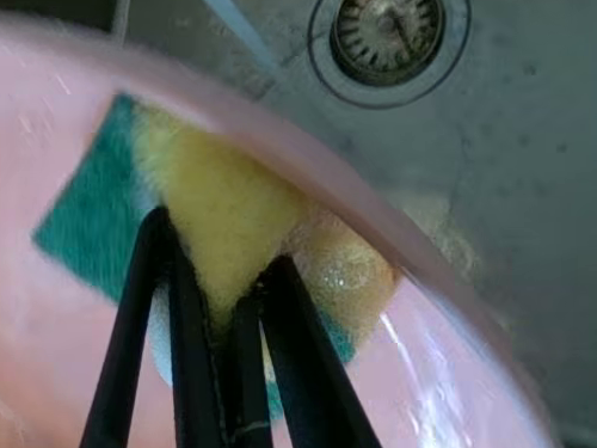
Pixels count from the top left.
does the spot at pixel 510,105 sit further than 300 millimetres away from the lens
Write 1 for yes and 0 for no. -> 1
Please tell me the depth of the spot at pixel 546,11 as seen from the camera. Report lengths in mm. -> Approximately 549 millimetres.
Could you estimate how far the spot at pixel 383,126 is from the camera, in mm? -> Approximately 582 millimetres.
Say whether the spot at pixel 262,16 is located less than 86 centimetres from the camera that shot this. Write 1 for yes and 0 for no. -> 1
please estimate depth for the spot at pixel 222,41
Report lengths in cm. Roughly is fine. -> Approximately 64 centimetres.
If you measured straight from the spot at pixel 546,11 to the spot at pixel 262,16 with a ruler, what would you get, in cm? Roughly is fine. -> Approximately 20 centimetres.
